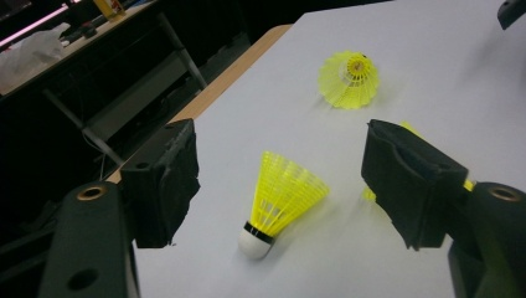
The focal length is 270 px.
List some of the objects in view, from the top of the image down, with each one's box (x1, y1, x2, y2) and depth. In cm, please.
white plastic bag: [0, 24, 69, 94]; 92.1 cm
yellow badminton shuttlecock: [318, 51, 380, 109]; 32.0 cm
yellow badminton shuttlecock: [238, 151, 329, 258]; 20.1 cm

